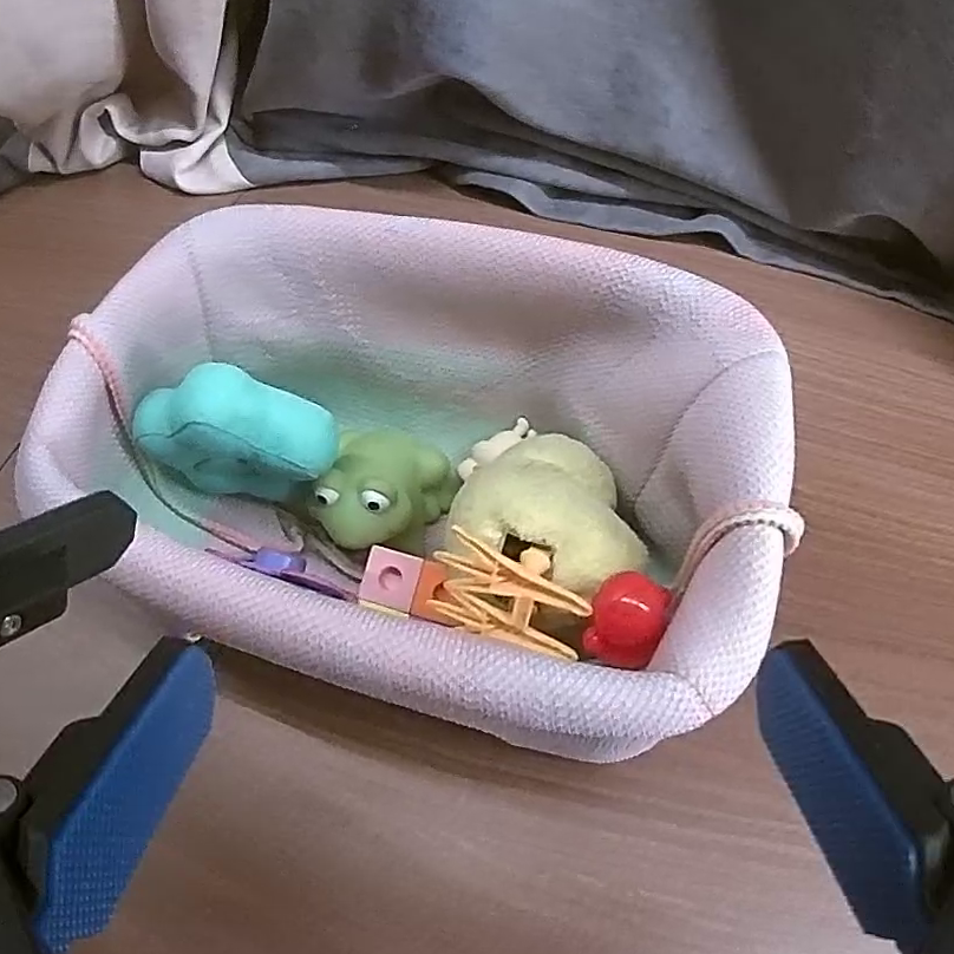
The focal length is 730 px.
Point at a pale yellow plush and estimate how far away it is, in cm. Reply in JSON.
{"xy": [549, 491], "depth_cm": 20.9}
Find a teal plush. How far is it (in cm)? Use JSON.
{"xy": [227, 432], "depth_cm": 22.0}
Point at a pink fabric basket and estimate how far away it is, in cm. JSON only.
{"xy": [391, 320], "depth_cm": 26.7}
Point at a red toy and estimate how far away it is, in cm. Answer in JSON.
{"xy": [627, 608], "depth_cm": 18.4}
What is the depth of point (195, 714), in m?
0.104
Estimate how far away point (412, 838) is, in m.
0.225
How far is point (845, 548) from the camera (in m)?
0.297
